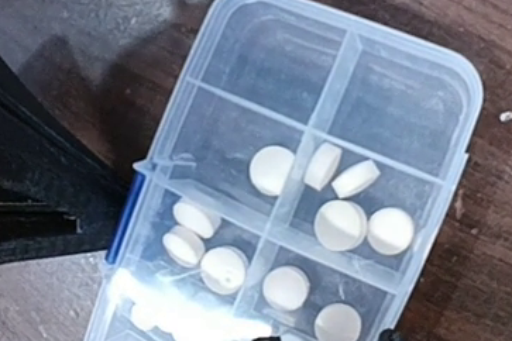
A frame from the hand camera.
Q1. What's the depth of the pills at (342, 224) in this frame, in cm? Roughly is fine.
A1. 10 cm

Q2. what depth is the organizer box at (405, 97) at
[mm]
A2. 108 mm

